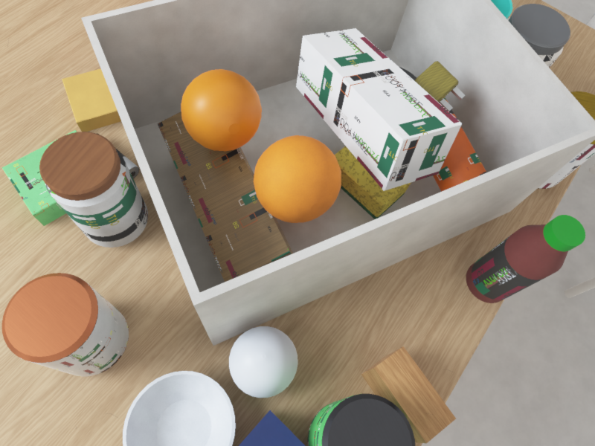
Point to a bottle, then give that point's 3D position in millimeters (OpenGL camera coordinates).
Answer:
(523,259), at (213, -34, -424)

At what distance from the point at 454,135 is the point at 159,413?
39.4 cm

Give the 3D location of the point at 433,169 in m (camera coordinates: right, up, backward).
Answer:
(0.140, 0.056, -0.465)

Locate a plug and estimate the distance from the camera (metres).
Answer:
[439,83], 0.492 metres

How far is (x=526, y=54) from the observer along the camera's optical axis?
1.499ft

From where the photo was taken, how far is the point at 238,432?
44.1 cm

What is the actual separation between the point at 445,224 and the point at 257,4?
0.310 m

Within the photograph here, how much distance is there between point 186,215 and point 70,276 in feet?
0.554

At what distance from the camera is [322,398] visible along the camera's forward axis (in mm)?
460

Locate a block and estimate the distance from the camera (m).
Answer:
(410, 394), 0.415 m

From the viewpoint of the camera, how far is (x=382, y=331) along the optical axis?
0.494 meters

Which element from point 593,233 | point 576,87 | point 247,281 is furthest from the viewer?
point 593,233

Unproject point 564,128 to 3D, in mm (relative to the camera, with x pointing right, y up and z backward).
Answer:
(266, 94, -448)

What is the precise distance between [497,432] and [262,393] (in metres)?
1.160

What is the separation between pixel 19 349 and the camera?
1.155 ft

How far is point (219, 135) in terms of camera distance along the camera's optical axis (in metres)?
0.418

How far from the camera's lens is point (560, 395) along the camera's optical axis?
1355 mm

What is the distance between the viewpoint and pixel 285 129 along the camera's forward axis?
59.2cm

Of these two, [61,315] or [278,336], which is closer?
[61,315]

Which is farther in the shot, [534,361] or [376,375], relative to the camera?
[534,361]

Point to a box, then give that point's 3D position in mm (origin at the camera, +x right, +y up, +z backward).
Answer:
(225, 203), at (-72, 20, -453)
